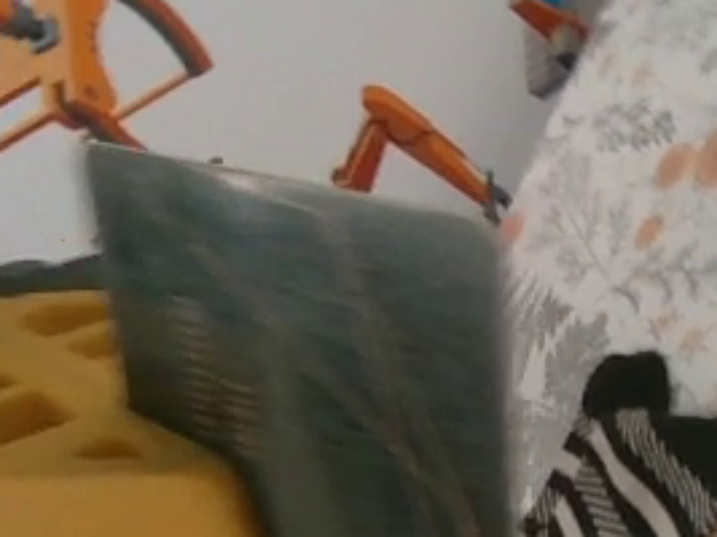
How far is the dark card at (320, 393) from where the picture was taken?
9 centimetres
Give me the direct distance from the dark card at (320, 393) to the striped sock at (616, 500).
37 centimetres
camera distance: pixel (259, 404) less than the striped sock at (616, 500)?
yes
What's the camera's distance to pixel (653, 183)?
56 centimetres
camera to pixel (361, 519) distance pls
9 centimetres
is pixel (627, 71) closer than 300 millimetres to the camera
no
